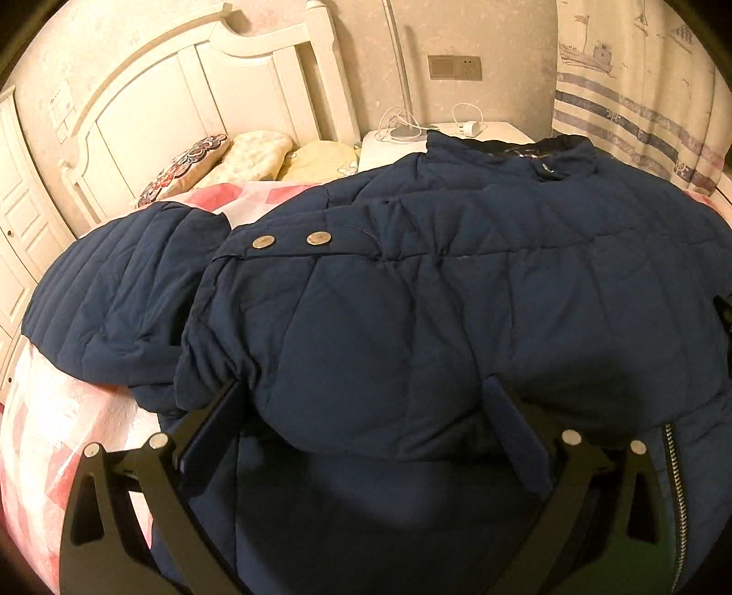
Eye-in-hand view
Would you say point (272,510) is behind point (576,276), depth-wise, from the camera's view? No
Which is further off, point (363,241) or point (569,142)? point (569,142)
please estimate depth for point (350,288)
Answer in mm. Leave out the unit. 119
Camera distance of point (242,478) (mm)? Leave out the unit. 93
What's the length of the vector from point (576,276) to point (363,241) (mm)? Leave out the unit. 109
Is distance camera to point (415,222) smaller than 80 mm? No
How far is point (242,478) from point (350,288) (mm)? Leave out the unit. 95
